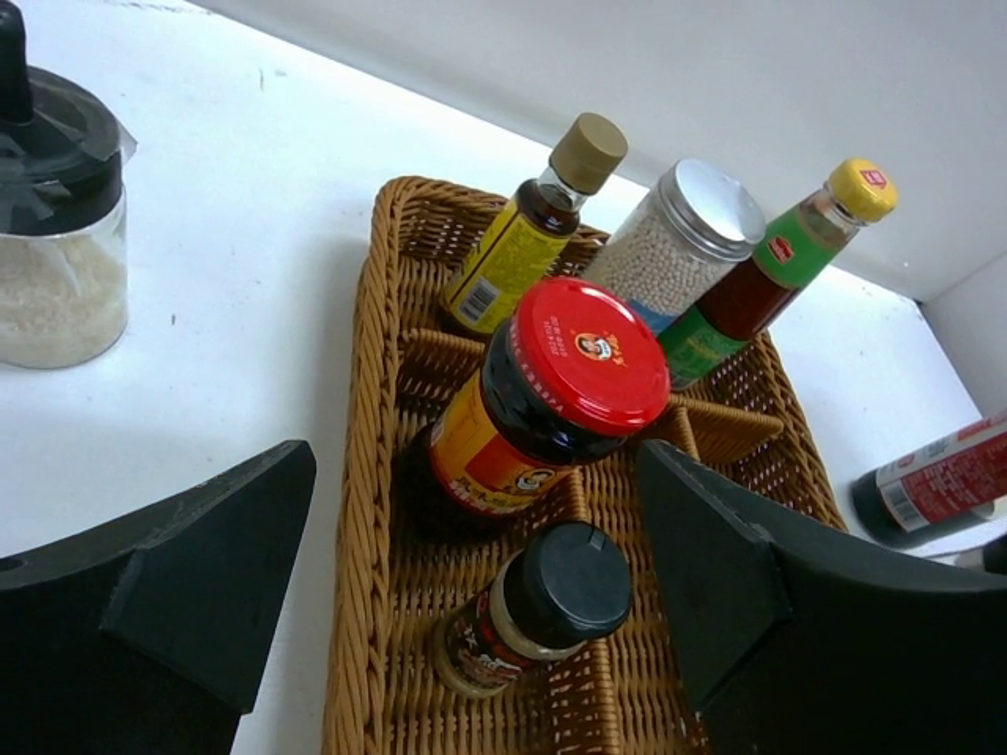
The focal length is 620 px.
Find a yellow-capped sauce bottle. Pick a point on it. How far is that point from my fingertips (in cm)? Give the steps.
Where the fingertips would meet: pixel (472, 454), depth ≈ 14.9 cm
Yellow-capped sauce bottle: pixel (526, 236), depth ≈ 31.1 cm
Forward = object depth − fingertip depth = 31.1 − 14.9 = 16.2 cm
Right of the fingertips ≈ 2.2 cm
Down from the fingertips ≈ -9.2 cm
Distance = √(forward² + right² + down²) = √(16.2² + 2.2² + (-9.2)²) = 18.8 cm
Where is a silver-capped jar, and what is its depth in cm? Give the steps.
Location: (697, 224)
Opposite edges: (636, 209), (719, 278)
Span in pixels = √((719 − 636)² + (278 − 209)²) = 108 px
True span ≈ 5.5 cm
Depth = focal length × true span / span in pixels = 620 × 5.5 / 108 = 31.6 cm
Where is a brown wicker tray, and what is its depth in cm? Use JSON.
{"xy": [609, 700], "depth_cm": 23.8}
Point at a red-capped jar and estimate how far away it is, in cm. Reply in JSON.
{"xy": [571, 378], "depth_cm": 20.7}
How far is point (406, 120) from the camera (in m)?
0.499
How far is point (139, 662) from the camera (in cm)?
7.9
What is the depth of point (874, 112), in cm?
59.9
